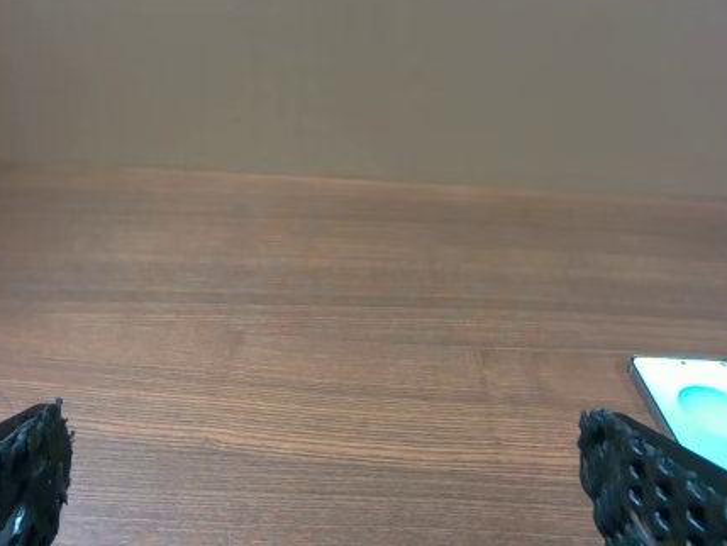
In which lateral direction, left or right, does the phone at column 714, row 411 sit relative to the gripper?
right

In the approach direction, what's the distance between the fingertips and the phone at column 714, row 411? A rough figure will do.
roughly 179 mm

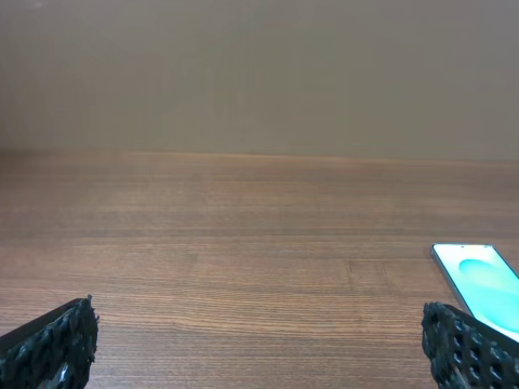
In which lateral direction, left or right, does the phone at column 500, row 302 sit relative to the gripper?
right

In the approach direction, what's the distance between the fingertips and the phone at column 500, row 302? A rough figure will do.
roughly 176 mm

